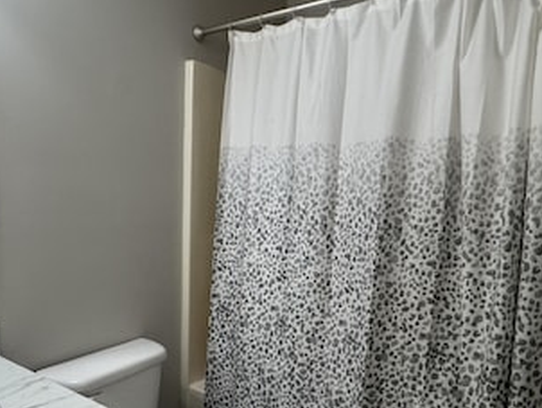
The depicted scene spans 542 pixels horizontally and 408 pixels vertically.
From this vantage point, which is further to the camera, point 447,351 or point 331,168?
point 331,168

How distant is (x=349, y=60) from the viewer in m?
1.64

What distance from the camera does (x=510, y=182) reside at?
1318mm

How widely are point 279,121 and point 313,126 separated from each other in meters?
0.15

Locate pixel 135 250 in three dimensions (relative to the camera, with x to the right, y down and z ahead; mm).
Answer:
(-528, 191, 1789)

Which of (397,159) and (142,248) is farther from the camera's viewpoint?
(142,248)

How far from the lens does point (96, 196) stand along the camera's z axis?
65.0 inches

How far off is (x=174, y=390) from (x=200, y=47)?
149 cm

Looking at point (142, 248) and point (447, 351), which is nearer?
point (447, 351)

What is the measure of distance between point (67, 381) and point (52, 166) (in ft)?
2.27

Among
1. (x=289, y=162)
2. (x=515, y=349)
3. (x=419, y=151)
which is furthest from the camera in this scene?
(x=289, y=162)

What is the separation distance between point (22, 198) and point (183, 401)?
1.15 m

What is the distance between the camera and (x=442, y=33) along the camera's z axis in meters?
1.49

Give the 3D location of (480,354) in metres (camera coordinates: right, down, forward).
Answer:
(0.61, 0.45, 1.33)

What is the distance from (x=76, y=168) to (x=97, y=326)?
1.87 ft

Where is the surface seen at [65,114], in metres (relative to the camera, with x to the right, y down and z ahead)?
(-0.68, -0.28, 1.57)

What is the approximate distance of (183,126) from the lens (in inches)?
77.6

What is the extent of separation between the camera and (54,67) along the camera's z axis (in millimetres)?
1544

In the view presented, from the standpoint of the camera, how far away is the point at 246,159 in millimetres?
1865

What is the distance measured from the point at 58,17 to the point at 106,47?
18cm

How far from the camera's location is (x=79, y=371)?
1460mm

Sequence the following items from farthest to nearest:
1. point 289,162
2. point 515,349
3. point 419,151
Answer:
1. point 289,162
2. point 419,151
3. point 515,349

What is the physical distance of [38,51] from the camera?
1506 millimetres
